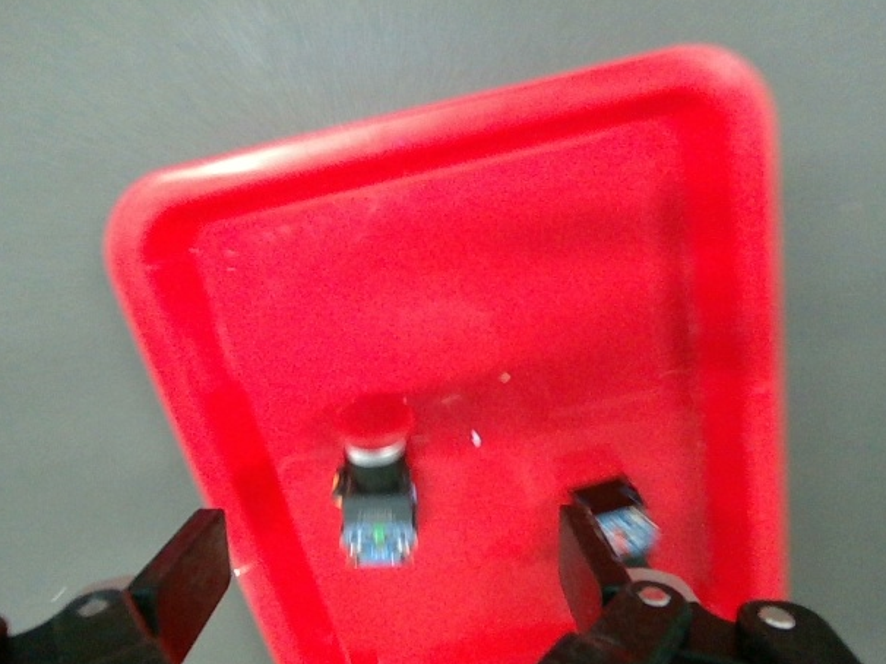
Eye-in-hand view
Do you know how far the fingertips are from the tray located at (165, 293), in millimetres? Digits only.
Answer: 149
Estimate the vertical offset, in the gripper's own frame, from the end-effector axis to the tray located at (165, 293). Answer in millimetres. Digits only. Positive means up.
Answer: 71
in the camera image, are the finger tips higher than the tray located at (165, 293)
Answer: no
